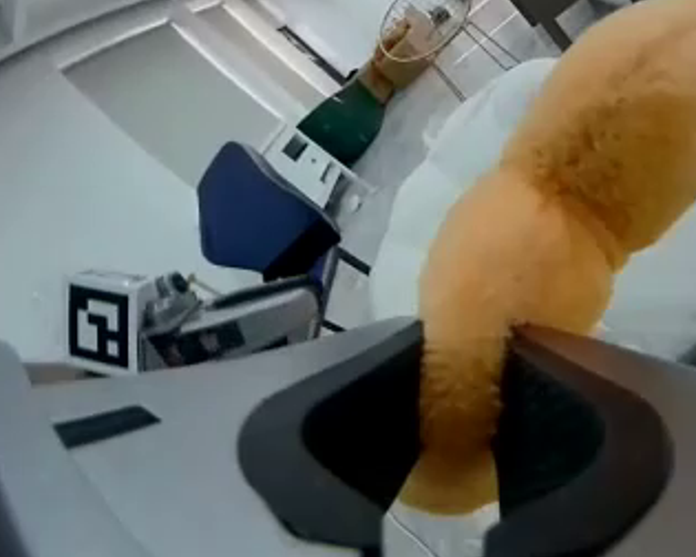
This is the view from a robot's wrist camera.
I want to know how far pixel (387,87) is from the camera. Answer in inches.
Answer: Its depth is about 139.4 in.
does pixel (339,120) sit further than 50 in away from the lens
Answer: yes
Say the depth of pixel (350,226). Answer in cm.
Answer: The depth is 229.5 cm.
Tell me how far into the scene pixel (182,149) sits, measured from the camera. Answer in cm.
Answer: Its depth is about 262.2 cm.
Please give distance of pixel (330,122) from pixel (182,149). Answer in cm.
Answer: That's roughly 128.0 cm.
